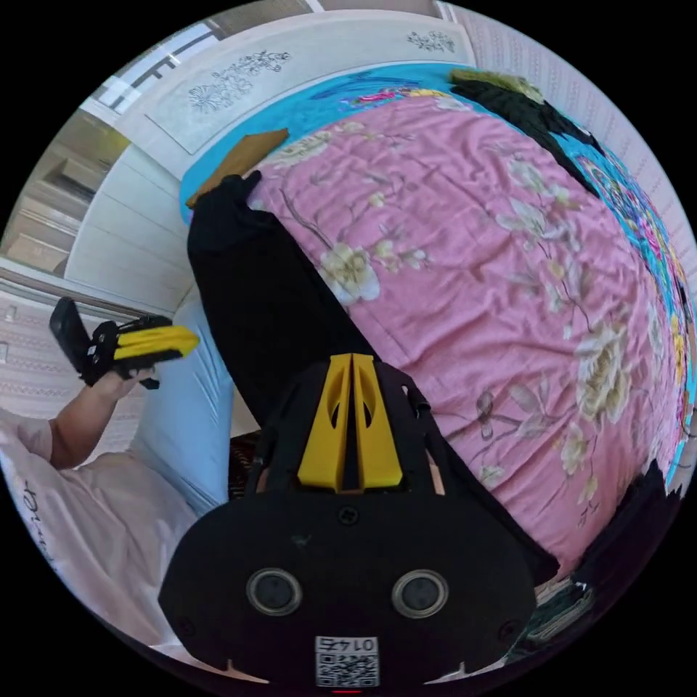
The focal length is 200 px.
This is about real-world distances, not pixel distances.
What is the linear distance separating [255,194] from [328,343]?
372 millimetres

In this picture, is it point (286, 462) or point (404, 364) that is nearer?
point (286, 462)

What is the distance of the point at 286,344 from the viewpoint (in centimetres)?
27.1

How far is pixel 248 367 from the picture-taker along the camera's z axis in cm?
28.2

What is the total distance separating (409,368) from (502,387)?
12.3 centimetres

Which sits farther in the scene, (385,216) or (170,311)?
(170,311)

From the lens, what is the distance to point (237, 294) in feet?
0.985

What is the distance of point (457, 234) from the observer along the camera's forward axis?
0.769 feet

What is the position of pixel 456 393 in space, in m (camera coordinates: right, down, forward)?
(0.131, 0.048, 0.218)

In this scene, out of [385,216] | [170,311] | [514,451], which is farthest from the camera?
[170,311]

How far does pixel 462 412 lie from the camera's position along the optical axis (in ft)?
0.704

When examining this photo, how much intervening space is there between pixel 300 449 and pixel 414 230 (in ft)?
0.979

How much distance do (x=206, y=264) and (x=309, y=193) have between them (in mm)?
239

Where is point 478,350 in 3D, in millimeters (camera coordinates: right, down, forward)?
(160, -4, 216)

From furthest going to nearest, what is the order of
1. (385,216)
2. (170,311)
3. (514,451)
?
1. (170,311)
2. (385,216)
3. (514,451)

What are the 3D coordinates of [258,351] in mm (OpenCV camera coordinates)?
(-127, -2, 281)

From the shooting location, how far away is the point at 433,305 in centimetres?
23.2

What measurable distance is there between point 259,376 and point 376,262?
0.227 m

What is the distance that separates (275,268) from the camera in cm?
28.9

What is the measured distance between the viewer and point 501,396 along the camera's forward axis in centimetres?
20.4

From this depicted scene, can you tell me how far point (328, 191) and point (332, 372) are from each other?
13.76 inches

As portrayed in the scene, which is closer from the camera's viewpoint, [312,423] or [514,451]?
[312,423]

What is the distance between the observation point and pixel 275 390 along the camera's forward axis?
269 millimetres
